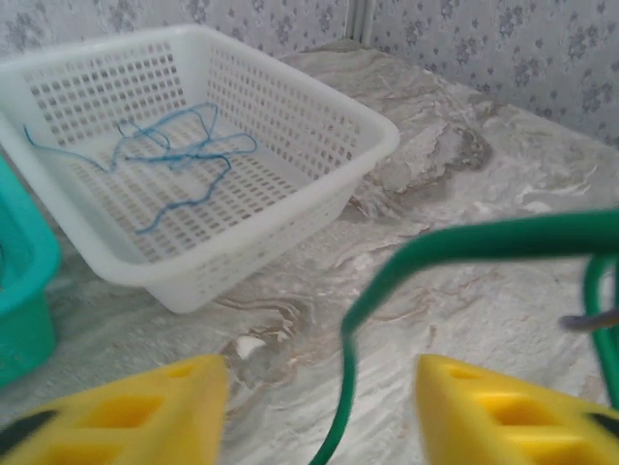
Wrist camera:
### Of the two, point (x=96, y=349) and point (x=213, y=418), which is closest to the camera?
point (x=213, y=418)

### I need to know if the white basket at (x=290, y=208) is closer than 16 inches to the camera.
yes

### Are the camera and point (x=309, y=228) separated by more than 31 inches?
no

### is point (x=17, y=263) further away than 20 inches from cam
no

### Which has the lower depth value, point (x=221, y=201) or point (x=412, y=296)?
point (x=412, y=296)

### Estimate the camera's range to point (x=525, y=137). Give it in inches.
21.6 inches

